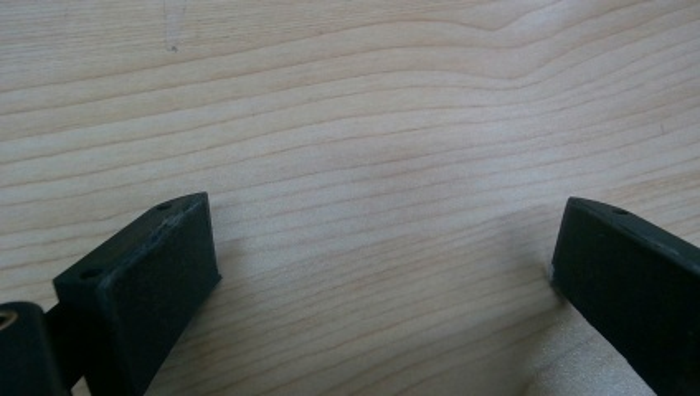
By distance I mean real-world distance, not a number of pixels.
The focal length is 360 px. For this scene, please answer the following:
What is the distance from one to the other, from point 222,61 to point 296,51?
2.7 cm

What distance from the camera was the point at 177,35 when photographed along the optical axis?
13.4 cm

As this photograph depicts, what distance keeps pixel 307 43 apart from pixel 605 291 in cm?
11.9

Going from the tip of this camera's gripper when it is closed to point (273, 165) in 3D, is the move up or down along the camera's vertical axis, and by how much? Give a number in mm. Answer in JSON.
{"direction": "up", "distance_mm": 18}

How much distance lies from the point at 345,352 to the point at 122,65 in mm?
125

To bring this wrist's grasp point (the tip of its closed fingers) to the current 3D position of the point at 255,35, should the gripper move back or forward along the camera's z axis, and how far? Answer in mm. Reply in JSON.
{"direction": "forward", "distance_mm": 21}

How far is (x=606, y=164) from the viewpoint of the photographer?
4.43 inches

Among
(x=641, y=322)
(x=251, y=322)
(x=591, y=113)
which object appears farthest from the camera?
(x=591, y=113)

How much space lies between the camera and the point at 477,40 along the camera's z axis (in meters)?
0.134

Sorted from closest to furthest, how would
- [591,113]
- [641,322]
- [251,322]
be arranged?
[641,322]
[251,322]
[591,113]

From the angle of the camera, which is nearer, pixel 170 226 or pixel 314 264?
pixel 170 226

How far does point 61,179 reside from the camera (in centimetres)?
10.9

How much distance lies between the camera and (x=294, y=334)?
3.60 inches

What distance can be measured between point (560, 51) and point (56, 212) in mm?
177

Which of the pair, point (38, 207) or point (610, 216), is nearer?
point (610, 216)

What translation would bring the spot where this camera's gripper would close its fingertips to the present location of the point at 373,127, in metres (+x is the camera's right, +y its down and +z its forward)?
(-0.002, -0.031, 0.004)

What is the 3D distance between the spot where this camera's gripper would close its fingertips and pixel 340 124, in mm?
34

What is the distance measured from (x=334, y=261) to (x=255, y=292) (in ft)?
0.074

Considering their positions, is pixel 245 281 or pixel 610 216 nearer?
pixel 610 216

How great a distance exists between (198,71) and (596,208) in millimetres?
127

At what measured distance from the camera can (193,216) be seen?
77 millimetres

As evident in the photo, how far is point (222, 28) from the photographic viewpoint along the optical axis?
136 mm

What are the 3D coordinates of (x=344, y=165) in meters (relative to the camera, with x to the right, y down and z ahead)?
(-0.002, -0.010, 0.111)

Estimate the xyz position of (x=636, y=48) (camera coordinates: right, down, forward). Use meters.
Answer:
(0.107, -0.056, 0.133)

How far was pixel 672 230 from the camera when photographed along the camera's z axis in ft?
0.340

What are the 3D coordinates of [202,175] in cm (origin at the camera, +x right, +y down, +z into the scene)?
(-4.5, -0.7, 11.0)

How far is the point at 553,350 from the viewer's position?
0.090m
